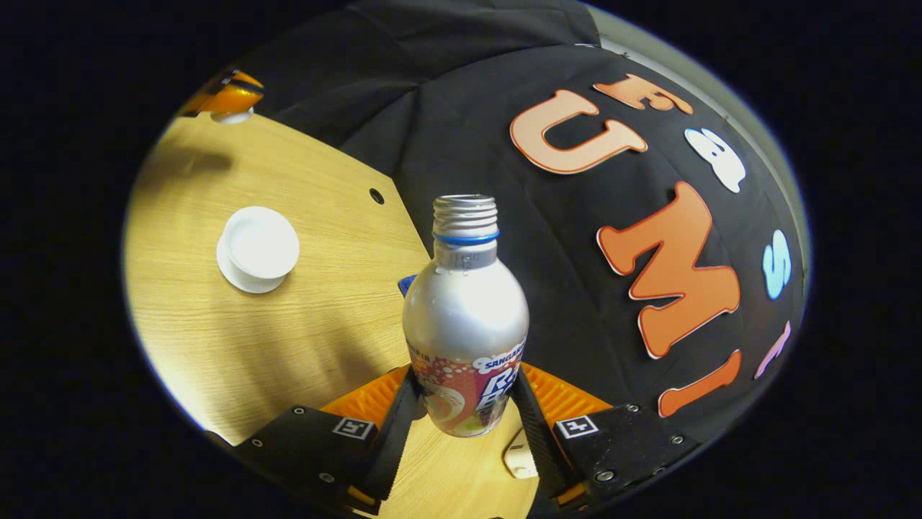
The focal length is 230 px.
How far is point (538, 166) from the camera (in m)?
0.519
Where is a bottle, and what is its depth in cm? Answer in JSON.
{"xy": [465, 307], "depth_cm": 8.8}
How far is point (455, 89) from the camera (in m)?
0.615
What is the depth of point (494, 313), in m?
0.090
